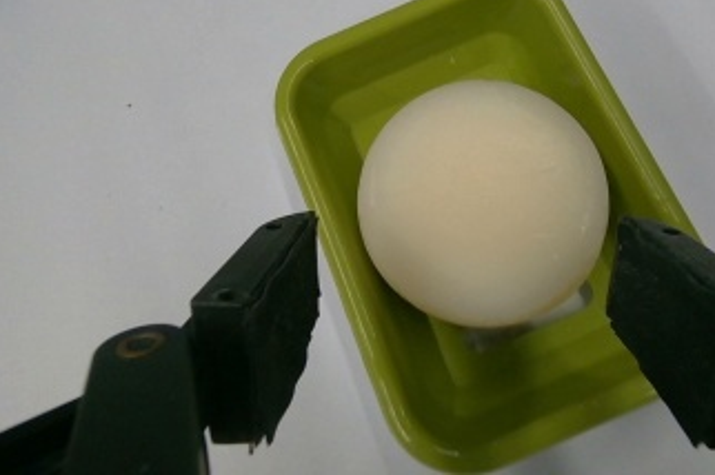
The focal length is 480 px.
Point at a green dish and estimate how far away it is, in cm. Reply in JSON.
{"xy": [336, 109], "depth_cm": 16.1}
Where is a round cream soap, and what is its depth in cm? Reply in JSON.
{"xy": [482, 198], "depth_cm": 11.9}
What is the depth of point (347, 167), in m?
0.156
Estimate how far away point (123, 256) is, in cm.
17.8
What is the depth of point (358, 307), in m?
0.129
